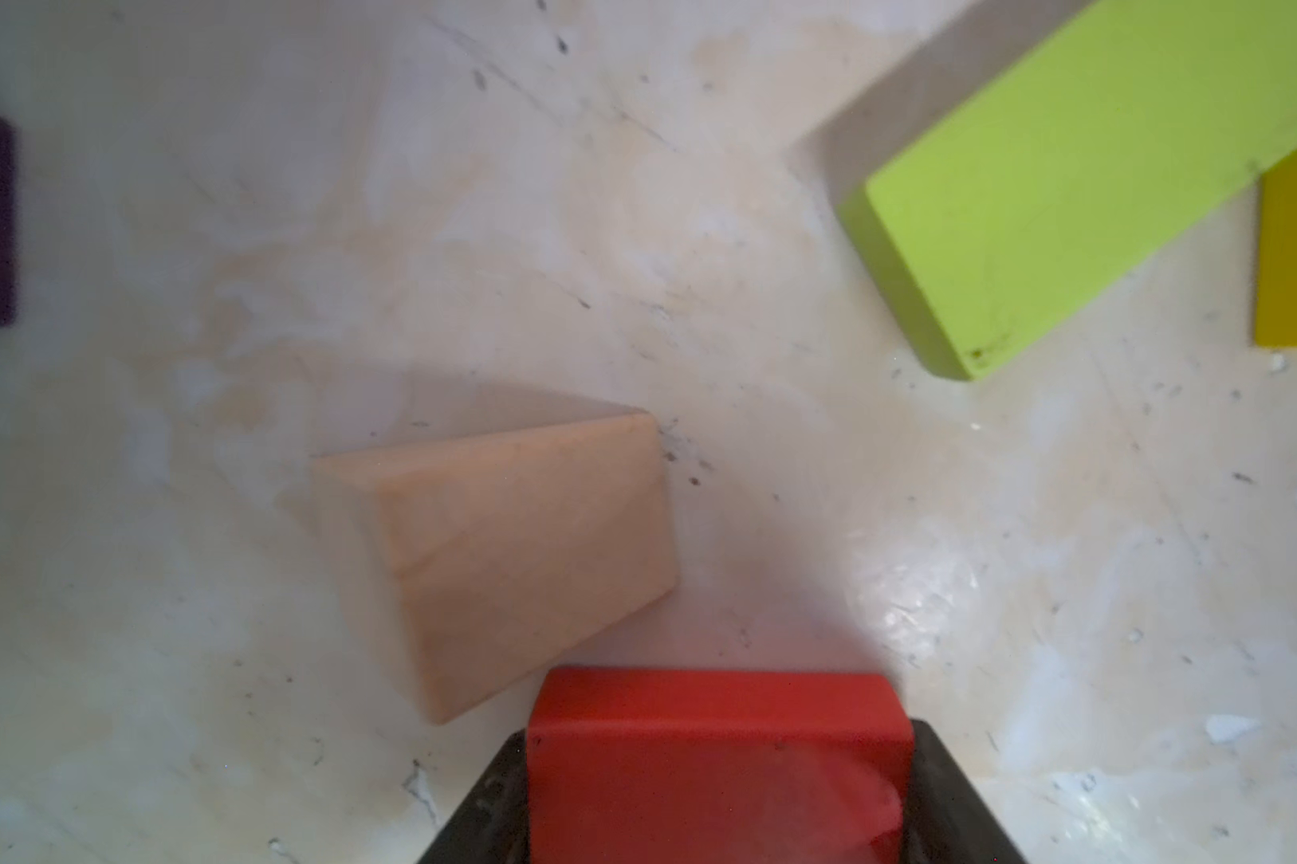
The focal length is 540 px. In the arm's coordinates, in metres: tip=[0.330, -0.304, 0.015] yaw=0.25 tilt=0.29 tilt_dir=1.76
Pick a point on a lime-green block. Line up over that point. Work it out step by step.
Lime-green block: pixel (1111, 173)
Going straight down, the gripper lands at: (705, 761)
Gap right in the image ≈ 0.052 m
Gap up in the image ≈ 0.088 m
Image right, in the arm's axes = (cos(yaw), sin(yaw)) = (cos(0.25), sin(0.25)) = (0.969, 0.247)
Image up, in the arm's axes = (-sin(yaw), cos(yaw)) = (-0.247, 0.969)
Move = gap right × image right + gap up × image up = 0.052 × (0.969, 0.247) + 0.088 × (-0.247, 0.969) = (0.029, 0.098) m
New position = tip + move = (0.330, -0.304) + (0.029, 0.098) = (0.359, -0.206) m
Distance to move = √(0.029² + 0.098²) = 0.102 m
Lined up to begin with (within 0.02 m)? 0.102 ≥ 0.02, so no
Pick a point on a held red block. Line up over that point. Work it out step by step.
Held red block: pixel (713, 787)
Going straight down, the gripper lands at: (705, 761)
Gap right in the image ≈ 0.001 m
Gap up in the image ≈ 0.005 m (as if seen from straight overhead; perspective puts the point's pixel below the landing spot)
Image right, in the arm's axes = (cos(yaw), sin(yaw)) = (cos(0.25), sin(0.25)) = (0.969, 0.247)
Image up, in the arm's axes = (-sin(yaw), cos(yaw)) = (-0.247, 0.969)
Move = gap right × image right + gap up × image up = 0.001 × (0.969, 0.247) + 0.005 × (-0.247, 0.969) = (0.000, 0.005) m
New position = tip + move = (0.330, -0.304) + (0.000, 0.005) = (0.330, -0.299) m
Distance to move = √(0.000² + 0.005²) = 0.005 m
Lined up to begin with (within 0.02 m)? 0.005 < 0.02, so yes
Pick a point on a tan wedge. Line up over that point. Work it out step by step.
Tan wedge: pixel (505, 555)
Going straight down, the gripper lands at: (705, 761)
Gap right in the image ≈ -0.025 m
Gap up in the image ≈ 0.043 m
Image right, in the arm's axes = (cos(yaw), sin(yaw)) = (cos(0.25), sin(0.25)) = (0.969, 0.247)
Image up, in the arm's axes = (-sin(yaw), cos(yaw)) = (-0.247, 0.969)
Move = gap right × image right + gap up × image up = -0.025 × (0.969, 0.247) + 0.043 × (-0.247, 0.969) = (-0.035, 0.035) m
New position = tip + move = (0.330, -0.304) + (-0.035, 0.035) = (0.295, -0.269) m
Distance to move = √((-0.035)² + 0.035²) = 0.049 m
Lined up to begin with (within 0.02 m)? 0.049 ≥ 0.02, so no
